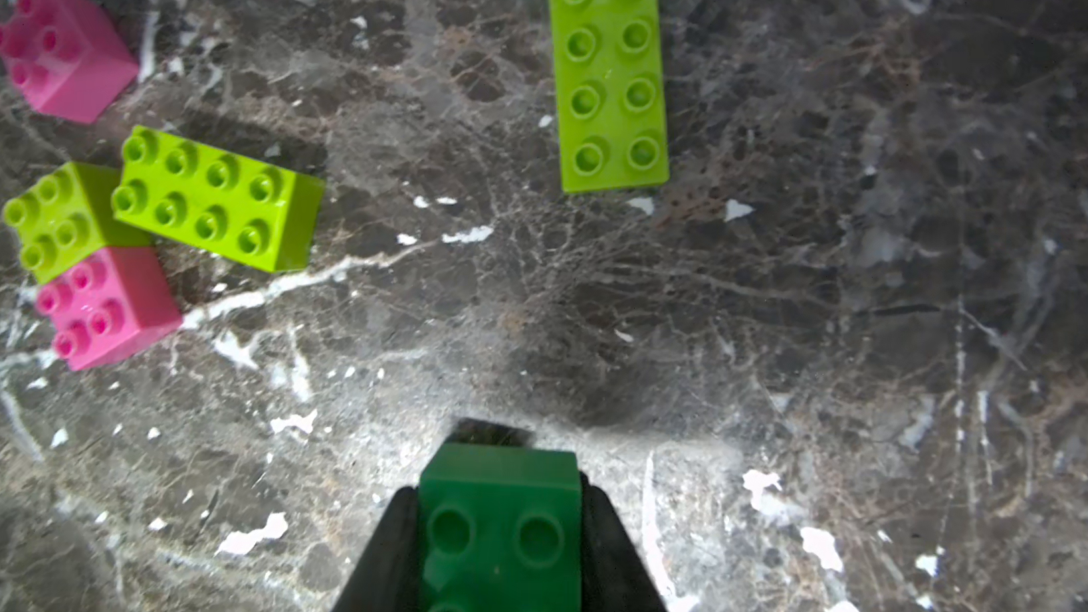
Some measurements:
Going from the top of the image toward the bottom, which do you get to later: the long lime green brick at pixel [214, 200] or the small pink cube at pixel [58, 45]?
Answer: the long lime green brick
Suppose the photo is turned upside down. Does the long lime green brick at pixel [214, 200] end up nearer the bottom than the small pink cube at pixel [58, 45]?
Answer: no
